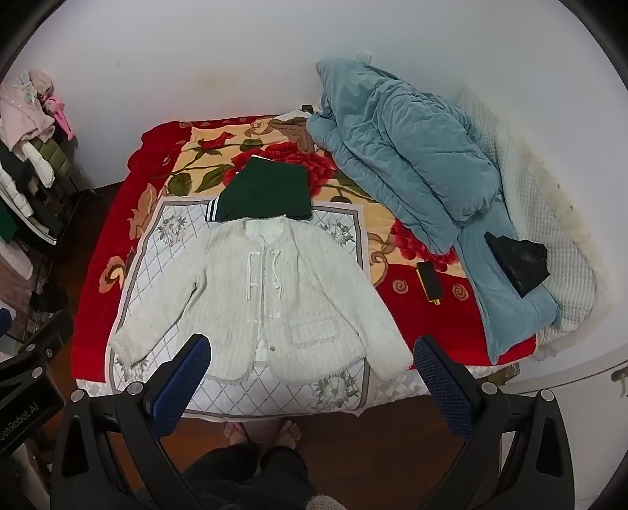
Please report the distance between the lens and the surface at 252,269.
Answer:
About 745 millimetres.
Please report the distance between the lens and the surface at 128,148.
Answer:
About 1151 millimetres.
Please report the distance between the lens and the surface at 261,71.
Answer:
About 958 millimetres.
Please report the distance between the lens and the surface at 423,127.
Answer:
About 721 millimetres.
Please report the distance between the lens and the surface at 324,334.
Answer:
About 658 millimetres.
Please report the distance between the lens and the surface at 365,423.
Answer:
About 936 millimetres.
